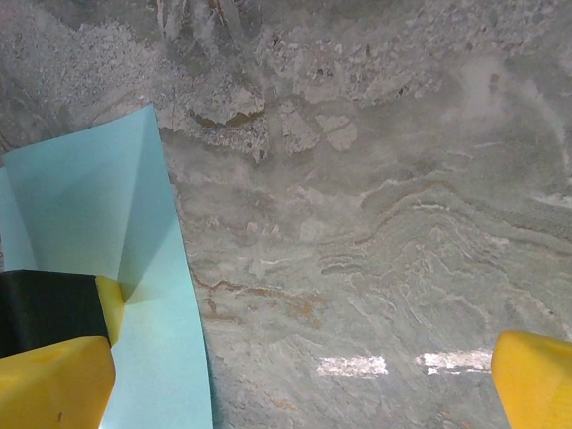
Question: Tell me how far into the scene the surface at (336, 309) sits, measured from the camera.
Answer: 148 millimeters, roughly.

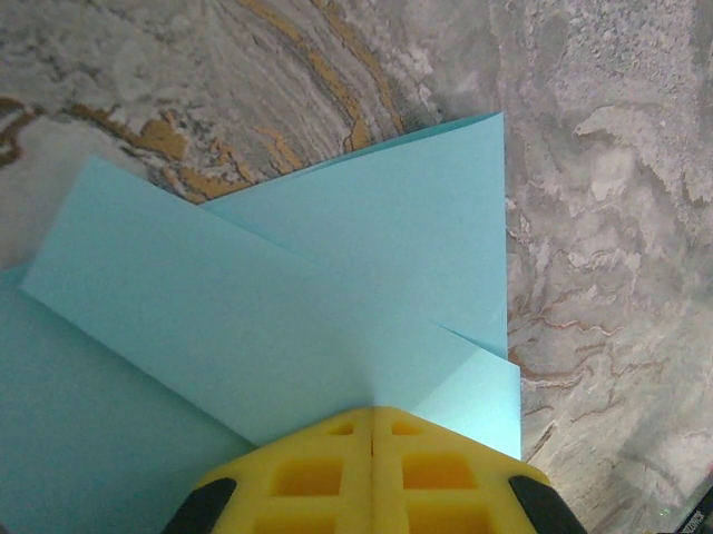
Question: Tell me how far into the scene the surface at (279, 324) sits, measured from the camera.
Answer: 72 millimeters, roughly.

